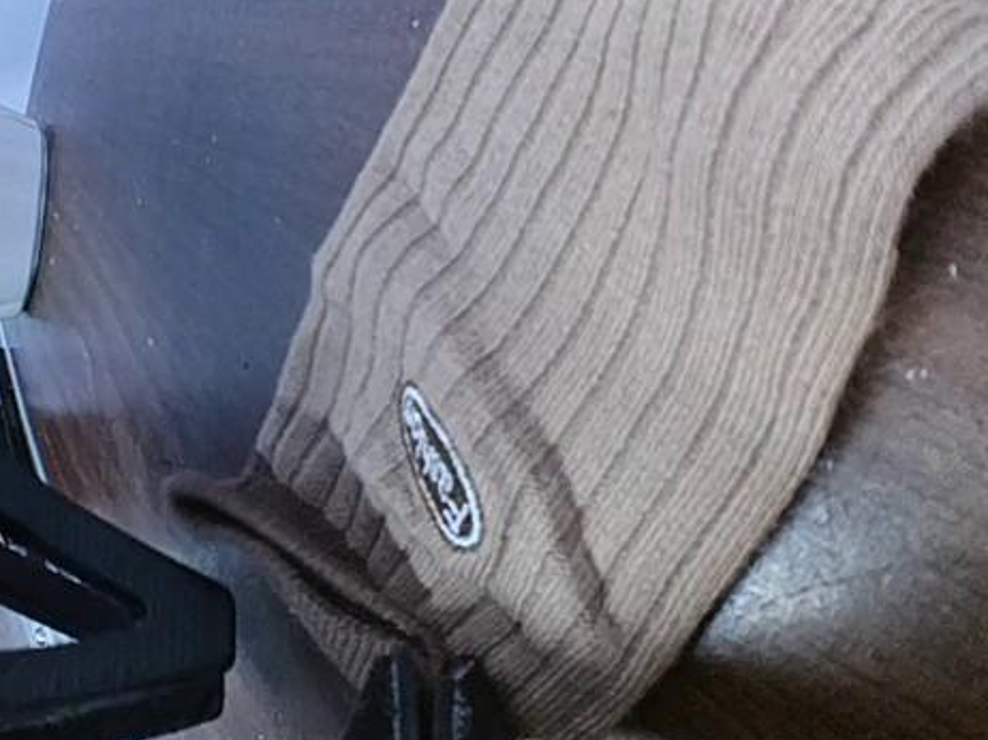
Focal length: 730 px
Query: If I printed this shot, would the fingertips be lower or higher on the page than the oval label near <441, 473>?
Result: lower
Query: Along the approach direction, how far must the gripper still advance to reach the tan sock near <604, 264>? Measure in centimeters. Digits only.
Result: 0.8
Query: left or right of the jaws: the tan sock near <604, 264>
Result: right
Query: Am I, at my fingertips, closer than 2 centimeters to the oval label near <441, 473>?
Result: nope
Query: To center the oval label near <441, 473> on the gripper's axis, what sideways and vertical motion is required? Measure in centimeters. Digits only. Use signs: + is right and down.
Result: [0.1, -3.0]
